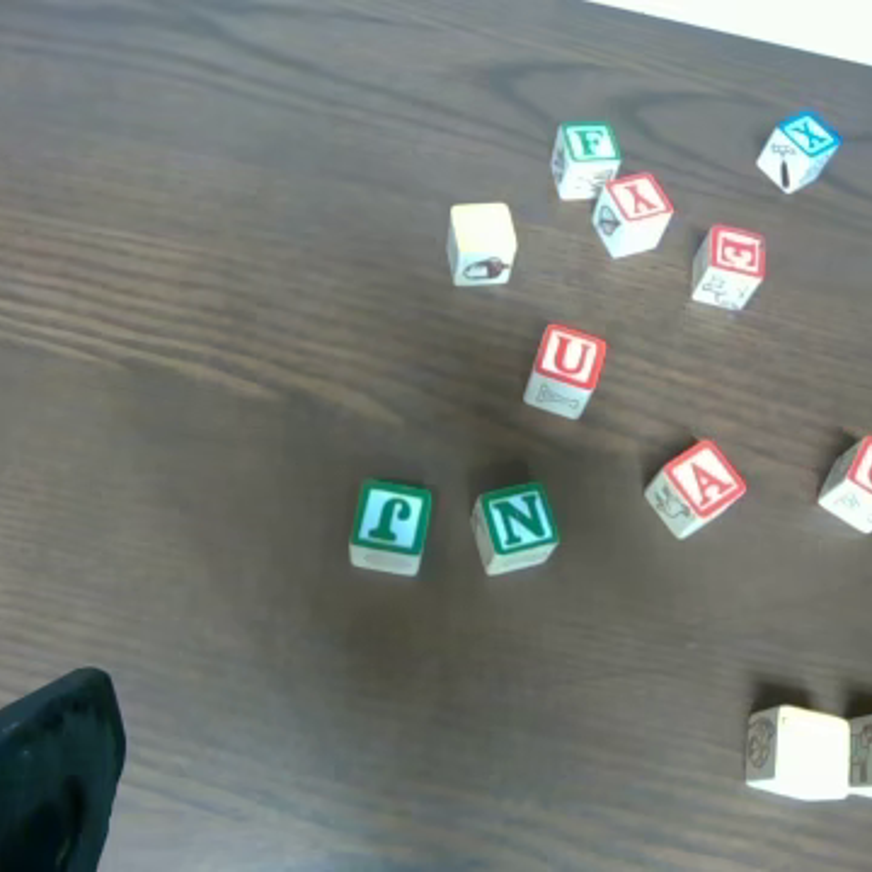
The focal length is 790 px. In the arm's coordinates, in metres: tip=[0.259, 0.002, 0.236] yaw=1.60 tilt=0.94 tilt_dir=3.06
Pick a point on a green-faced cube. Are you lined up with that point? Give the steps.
Green-faced cube: at (396, 505)
Spot straight below the gripper: (398, 802)
Error right in the image ≈ -0.009 m
Error up in the image ≈ 0.113 m
Image right, in the arm's axes = (cos(yaw), sin(yaw)) = (cos(1.60), sin(1.60)) = (-0.029, 1.000)
Image up, in the arm's axes = (-sin(yaw), cos(yaw)) = (-1.000, -0.029)
Move = error right * image right + error up * image up = -0.009 * (-0.029, 1.000) + 0.113 * (-1.000, -0.029) = (-0.113, -0.012) m
New position = tip + move = (0.259, 0.002) + (-0.113, -0.012) = (0.146, -0.010) m
Length of the move = sqrt((-0.113)^2 + (-0.012)^2) = 0.114 m
Lined up (within 0.02 m)? 0.114 >= 0.02, so no
